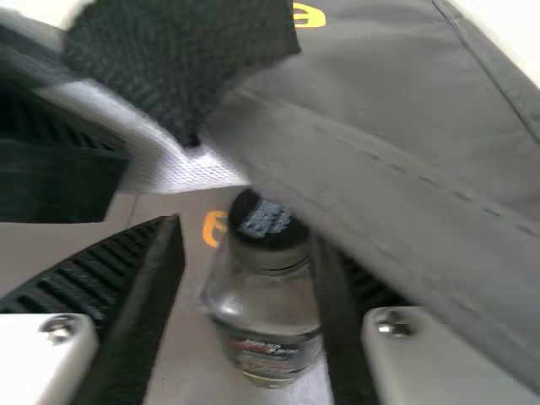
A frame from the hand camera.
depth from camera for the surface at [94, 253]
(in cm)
9 cm

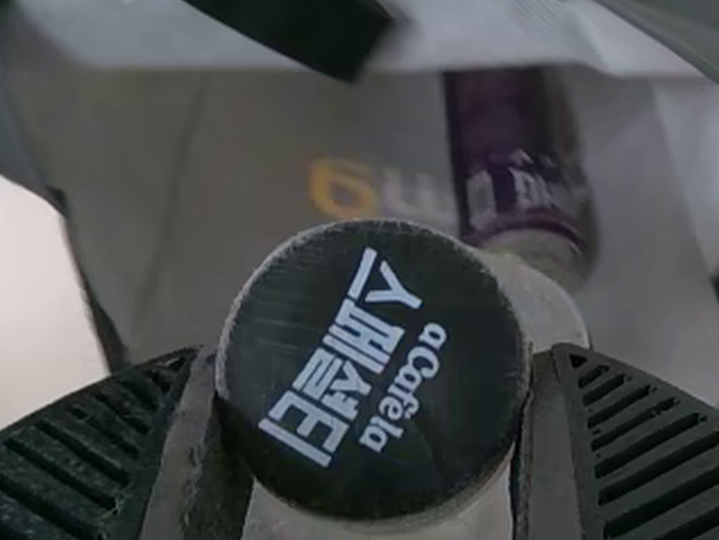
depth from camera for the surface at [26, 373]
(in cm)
50 cm

